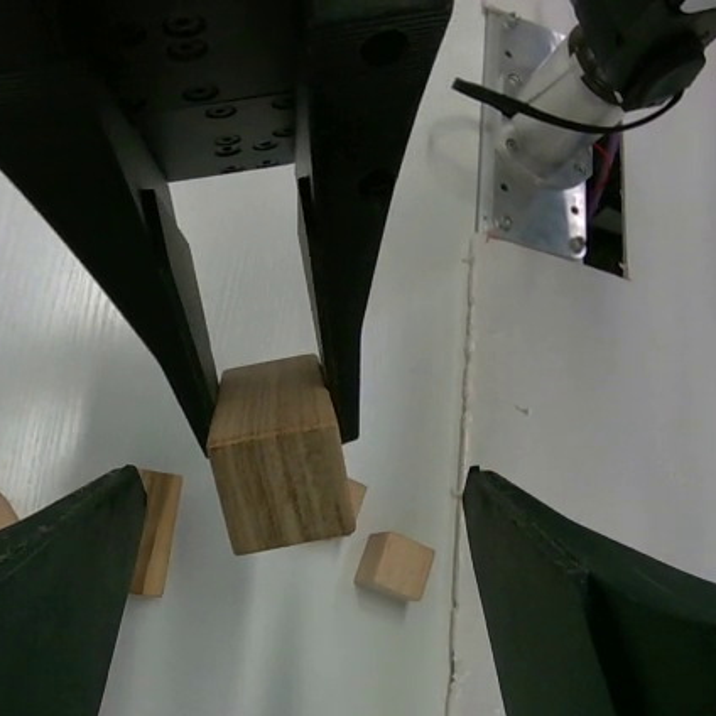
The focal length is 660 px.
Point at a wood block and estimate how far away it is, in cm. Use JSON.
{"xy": [274, 439], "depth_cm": 14.9}
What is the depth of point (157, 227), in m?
0.138
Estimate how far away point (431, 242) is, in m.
0.450
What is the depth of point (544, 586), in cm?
9.7
